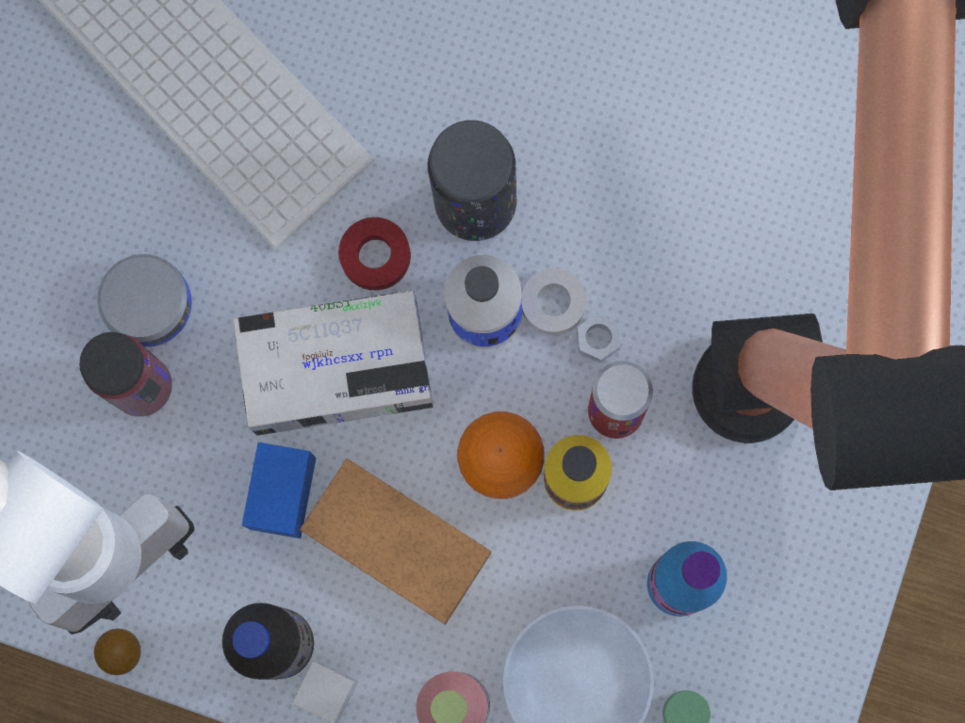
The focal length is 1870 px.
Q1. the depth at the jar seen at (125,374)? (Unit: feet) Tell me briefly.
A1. 5.4 feet from the camera.

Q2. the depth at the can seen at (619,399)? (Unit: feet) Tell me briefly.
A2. 5.3 feet from the camera.

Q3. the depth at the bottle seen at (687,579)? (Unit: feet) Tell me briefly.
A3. 4.9 feet from the camera.

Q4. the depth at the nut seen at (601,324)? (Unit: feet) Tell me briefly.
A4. 5.8 feet from the camera.

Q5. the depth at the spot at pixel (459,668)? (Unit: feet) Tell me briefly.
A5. 5.7 feet from the camera.

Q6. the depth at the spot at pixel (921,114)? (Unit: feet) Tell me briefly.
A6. 3.7 feet from the camera.

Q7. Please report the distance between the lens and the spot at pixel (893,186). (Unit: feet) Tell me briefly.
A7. Close to 3.7 feet.

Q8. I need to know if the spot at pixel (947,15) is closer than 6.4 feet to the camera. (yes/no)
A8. Yes.

